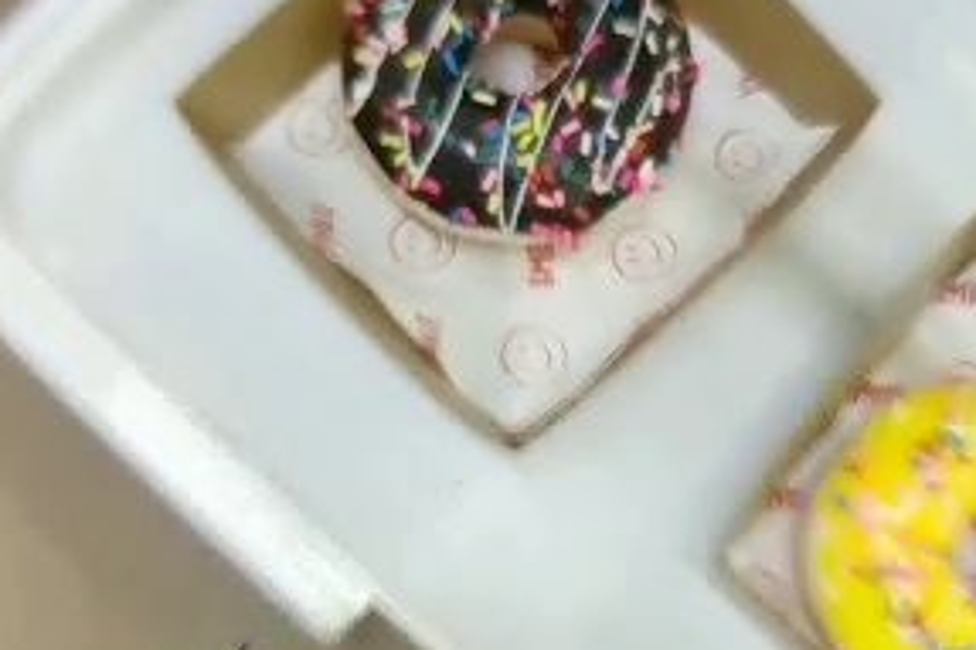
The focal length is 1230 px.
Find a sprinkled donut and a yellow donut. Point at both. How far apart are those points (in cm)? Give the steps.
Sprinkled donut: at (498, 161), depth ≈ 30.1 cm
Yellow donut: at (953, 461), depth ≈ 30.0 cm
Offset in the image plane ≈ 13.6 cm
Depth offset = 30.1 − 30.0 = 0.1 cm
Straight-line distance = √(offset in the image plane² + depth offset²) = √(13.6² + 0.1²) = 13.6 cm
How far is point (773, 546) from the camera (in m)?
0.32
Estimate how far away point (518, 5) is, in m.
0.32
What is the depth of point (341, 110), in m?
0.33
